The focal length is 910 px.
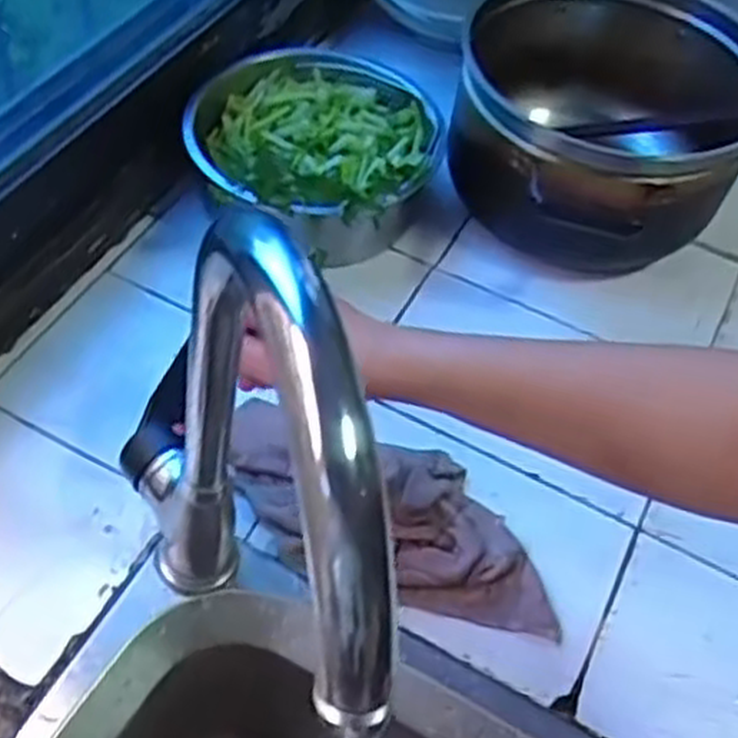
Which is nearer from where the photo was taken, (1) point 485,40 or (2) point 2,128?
(2) point 2,128

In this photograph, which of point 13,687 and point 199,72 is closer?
point 13,687

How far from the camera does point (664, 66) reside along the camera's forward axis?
794 mm

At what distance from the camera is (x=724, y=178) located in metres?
0.71

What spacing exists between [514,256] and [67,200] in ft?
1.17

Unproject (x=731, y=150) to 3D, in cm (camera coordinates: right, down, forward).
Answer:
(25.1, -15.2, 67.3)

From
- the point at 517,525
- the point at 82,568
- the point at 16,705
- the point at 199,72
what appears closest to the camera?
the point at 16,705

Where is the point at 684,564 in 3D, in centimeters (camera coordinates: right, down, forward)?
(20.7, 13.1, 62.7)

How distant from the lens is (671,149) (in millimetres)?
769

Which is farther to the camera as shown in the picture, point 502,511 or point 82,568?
point 502,511

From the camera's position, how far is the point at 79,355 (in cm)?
65.9

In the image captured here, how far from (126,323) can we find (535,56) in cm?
42.8

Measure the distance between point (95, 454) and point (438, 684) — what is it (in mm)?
273

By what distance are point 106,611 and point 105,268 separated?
286 mm

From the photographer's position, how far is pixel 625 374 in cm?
43.7

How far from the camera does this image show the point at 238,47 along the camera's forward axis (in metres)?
0.78

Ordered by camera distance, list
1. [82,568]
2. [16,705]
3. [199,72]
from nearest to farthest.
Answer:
[16,705], [82,568], [199,72]

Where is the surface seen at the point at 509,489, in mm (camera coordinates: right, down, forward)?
(94, 84, 637)

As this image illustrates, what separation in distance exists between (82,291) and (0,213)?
0.11 m

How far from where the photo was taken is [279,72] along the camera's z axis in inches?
30.69

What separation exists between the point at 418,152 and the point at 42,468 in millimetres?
392

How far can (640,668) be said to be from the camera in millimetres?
576

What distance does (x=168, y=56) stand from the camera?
0.70 meters
